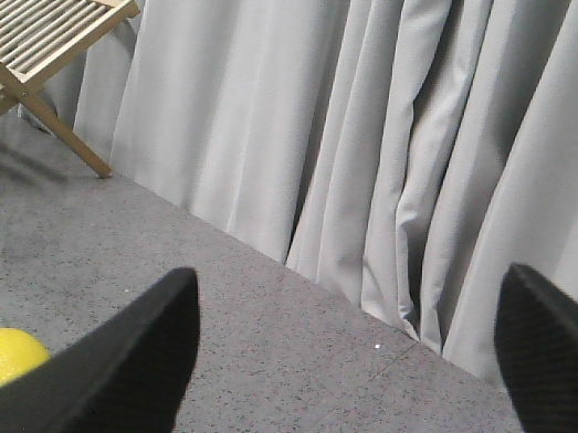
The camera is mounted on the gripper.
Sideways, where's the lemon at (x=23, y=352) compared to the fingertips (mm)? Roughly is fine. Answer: left: 199 millimetres
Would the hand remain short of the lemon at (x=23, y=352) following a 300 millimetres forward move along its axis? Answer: no
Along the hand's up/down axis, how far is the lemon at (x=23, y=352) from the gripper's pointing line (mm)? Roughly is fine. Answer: down: 155 millimetres
